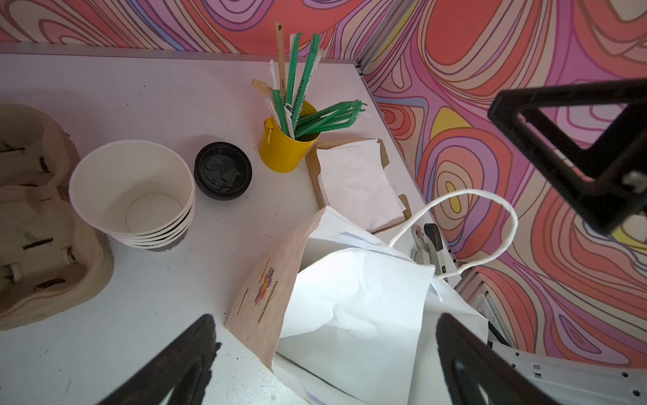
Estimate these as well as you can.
Query: Let me know the depth of the surface at (243, 15). A rough figure will do.
Result: 19 in
Query: Say which is nearer to the lens: the surface at (139, 200) or the surface at (527, 77).
Result: the surface at (139, 200)
Query: Identify the one closer to the camera: the surface at (217, 70) or the surface at (592, 100).
Result: the surface at (592, 100)
Query: Do you think the surface at (459, 134) or the surface at (493, 31) is closer to the camera?
Result: the surface at (493, 31)
